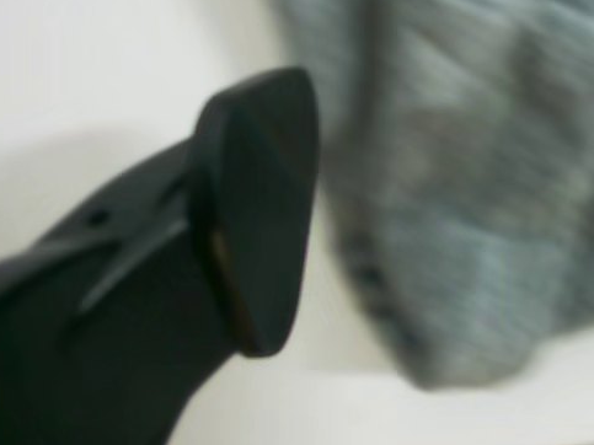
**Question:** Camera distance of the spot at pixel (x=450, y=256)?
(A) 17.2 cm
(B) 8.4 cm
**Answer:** A

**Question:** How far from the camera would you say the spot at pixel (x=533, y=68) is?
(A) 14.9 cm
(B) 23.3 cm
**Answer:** A

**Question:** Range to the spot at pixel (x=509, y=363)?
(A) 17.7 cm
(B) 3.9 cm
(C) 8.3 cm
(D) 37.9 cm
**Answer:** A

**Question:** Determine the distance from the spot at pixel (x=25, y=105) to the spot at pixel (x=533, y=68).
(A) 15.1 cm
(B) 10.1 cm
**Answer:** A

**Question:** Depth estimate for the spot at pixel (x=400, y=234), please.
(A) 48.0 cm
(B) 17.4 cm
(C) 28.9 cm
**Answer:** B

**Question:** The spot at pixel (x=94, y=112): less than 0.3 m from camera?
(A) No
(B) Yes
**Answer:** B

